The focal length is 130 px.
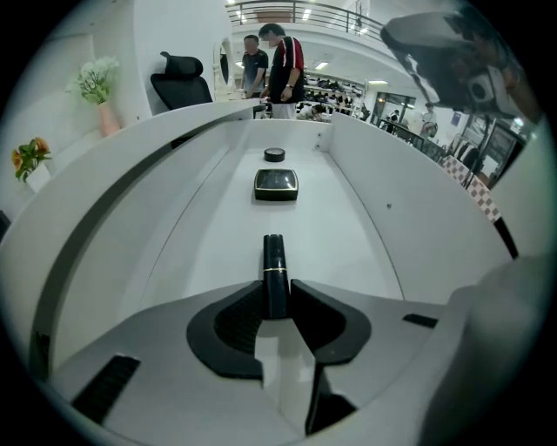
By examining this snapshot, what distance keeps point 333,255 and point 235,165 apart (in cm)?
25.9

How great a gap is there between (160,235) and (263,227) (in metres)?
0.129

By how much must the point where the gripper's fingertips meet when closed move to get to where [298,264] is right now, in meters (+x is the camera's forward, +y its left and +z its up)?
(0.019, -0.015, 0.007)

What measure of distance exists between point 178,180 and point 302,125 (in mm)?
307

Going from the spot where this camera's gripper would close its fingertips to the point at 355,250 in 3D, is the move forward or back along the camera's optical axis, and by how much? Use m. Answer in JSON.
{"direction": "forward", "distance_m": 0.029}

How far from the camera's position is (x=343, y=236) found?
0.152 metres

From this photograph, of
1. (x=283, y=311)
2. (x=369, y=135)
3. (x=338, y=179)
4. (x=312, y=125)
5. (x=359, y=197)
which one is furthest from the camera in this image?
(x=312, y=125)

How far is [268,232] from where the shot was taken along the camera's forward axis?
15.5cm

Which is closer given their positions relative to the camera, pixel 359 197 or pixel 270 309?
pixel 270 309

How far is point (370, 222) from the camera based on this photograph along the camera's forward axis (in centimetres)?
16.7

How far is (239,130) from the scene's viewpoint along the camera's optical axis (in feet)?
0.996

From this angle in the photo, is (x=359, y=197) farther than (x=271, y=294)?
Yes

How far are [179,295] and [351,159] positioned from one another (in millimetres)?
332

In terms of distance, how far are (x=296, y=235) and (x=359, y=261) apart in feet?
0.261

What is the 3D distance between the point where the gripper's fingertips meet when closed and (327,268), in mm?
47

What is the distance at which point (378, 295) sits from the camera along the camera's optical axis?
10.3 cm

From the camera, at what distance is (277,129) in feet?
0.989

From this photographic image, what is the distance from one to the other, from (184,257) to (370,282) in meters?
0.204

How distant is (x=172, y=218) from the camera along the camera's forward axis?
15.0 centimetres

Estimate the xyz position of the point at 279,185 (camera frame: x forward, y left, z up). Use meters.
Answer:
(0.184, -0.005, 0.048)

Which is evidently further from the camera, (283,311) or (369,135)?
(369,135)

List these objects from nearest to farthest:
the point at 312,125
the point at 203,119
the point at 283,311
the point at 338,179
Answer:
the point at 203,119 → the point at 283,311 → the point at 338,179 → the point at 312,125

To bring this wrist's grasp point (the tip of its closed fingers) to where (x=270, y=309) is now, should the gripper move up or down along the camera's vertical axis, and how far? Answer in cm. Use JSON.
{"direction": "down", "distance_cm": 2.4}

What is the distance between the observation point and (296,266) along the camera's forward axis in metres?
0.128

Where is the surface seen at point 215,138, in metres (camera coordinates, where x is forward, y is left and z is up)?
(0.245, 0.133, 0.175)

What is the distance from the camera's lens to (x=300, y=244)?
0.144m

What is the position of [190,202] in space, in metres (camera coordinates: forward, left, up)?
(0.187, 0.138, 0.027)
